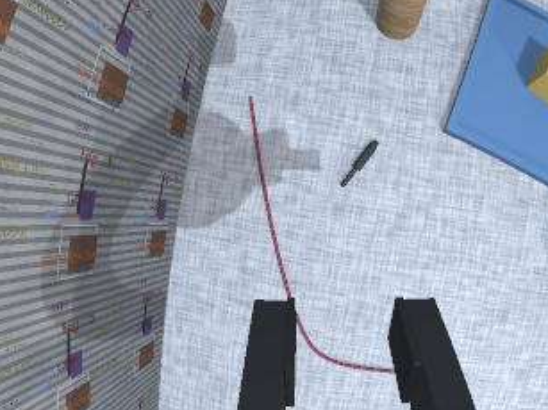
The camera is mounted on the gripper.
The estimated depth of the tray seen at (511, 107) from the camera is 26.7 cm.
distance from the plug seen at (361, 161) to the tray seen at (511, 107) is roughly 14.0 cm
The camera is separated from the plug seen at (361, 161) by 28.4 cm.
